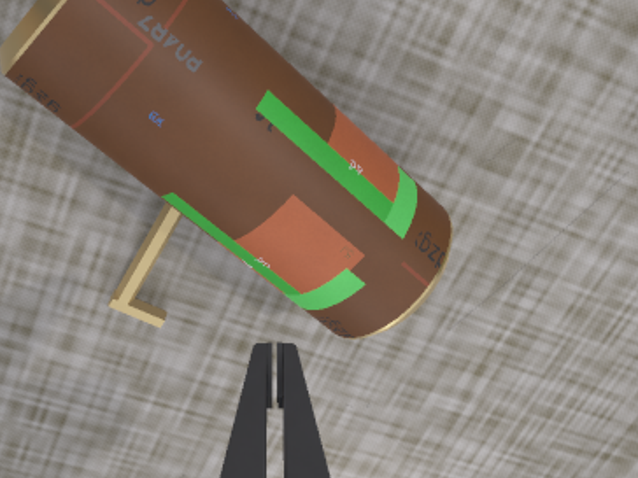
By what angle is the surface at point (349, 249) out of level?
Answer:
About 9°
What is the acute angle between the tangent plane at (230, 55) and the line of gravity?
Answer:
About 39°
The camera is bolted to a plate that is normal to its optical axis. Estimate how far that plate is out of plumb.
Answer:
About 60°
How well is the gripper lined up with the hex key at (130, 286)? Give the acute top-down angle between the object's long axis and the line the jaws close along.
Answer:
About 60°
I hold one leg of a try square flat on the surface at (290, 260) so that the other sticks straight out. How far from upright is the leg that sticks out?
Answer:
About 22°
